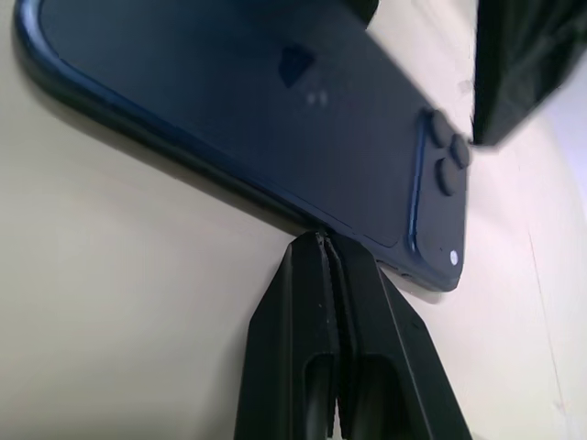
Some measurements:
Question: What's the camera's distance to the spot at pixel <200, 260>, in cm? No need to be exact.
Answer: About 9 centimetres.

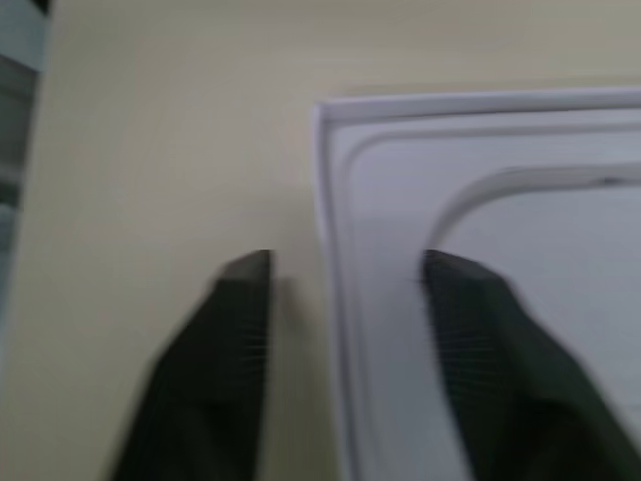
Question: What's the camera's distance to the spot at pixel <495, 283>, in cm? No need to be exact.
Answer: About 8 centimetres.

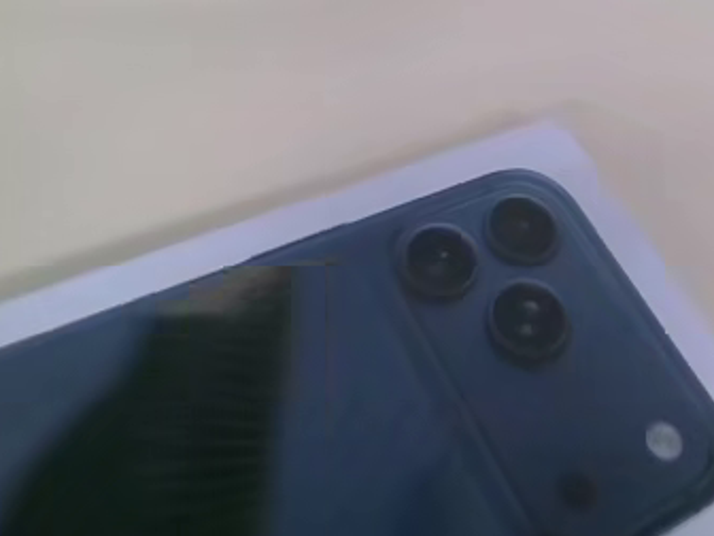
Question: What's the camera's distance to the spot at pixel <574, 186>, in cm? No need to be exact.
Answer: About 20 centimetres.

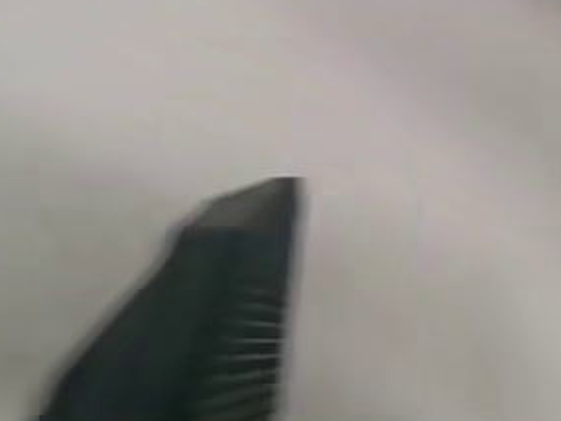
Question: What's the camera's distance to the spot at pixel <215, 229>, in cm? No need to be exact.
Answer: About 8 centimetres.

